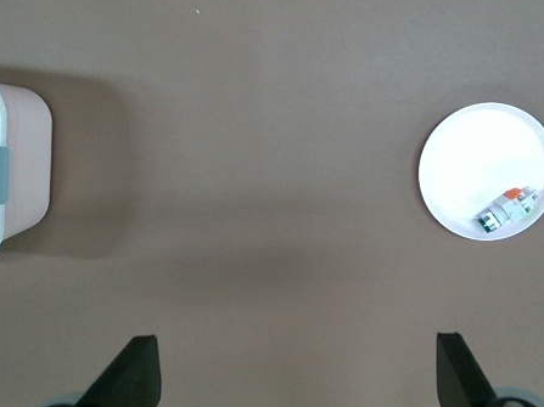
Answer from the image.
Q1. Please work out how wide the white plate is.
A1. From the image, the width of the white plate is estimated at 0.186 m.

